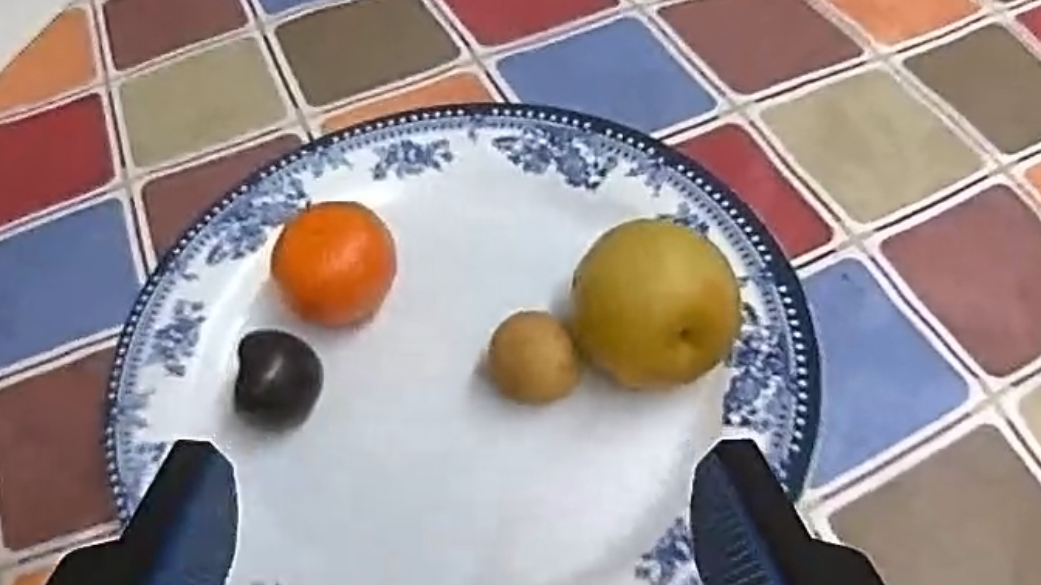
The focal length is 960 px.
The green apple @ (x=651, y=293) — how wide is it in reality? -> 4.8 centimetres
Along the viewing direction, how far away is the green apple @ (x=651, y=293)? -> 25.7 centimetres
